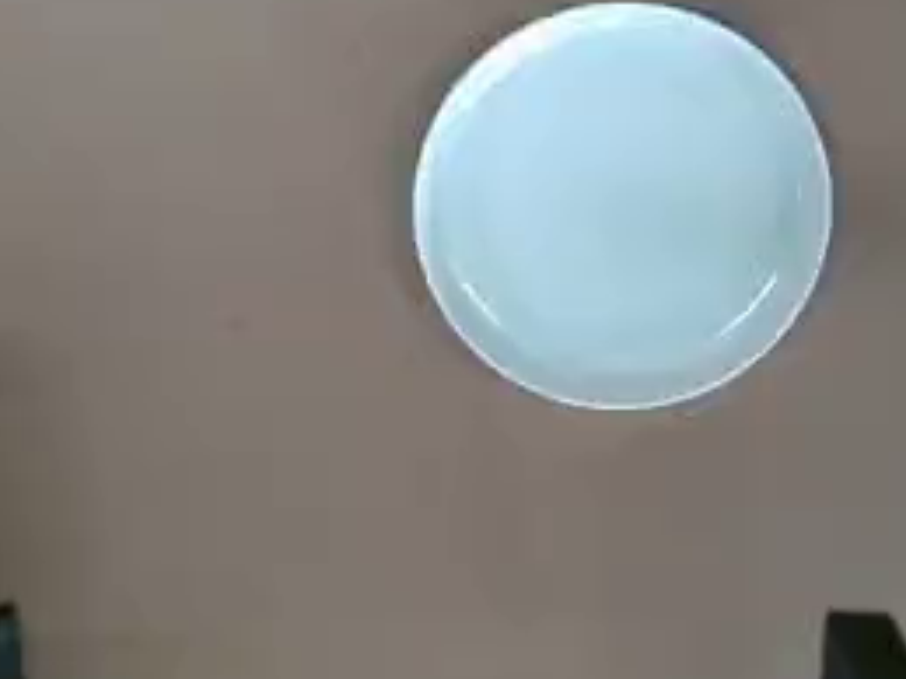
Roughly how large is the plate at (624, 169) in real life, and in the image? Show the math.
True size ≈ 18.6 cm
Edges: (414, 206), (830, 206)
Apparent size = 830 − 414 = 416 px
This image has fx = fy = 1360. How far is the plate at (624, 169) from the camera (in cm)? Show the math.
Distance from the camera = focal length × true size ÷ apparent size = 1360 × 18.6 ÷ 416 = 60.8 cm
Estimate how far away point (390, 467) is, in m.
0.652
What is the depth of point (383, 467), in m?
0.652
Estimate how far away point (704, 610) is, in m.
0.665
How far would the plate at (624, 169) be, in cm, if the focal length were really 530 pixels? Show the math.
Distance from the camera = focal length × true size ÷ apparent size = 530 × 18.6 ÷ 416 = 23.7 cm
